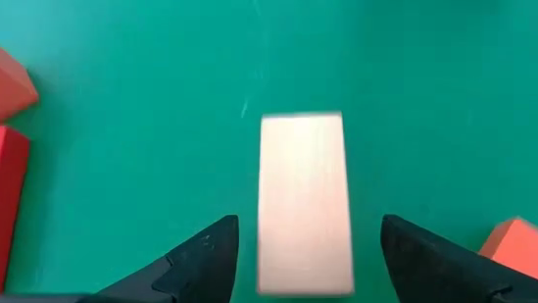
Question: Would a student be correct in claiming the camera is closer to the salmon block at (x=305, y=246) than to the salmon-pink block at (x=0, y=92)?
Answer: yes

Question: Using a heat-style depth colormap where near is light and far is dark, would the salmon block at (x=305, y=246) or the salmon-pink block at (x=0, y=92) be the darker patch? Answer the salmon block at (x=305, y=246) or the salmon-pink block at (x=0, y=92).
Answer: the salmon-pink block

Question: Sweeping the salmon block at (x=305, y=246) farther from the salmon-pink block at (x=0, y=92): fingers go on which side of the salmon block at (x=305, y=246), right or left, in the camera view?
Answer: left

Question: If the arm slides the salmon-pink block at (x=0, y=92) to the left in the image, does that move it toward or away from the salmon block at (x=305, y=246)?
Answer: away from

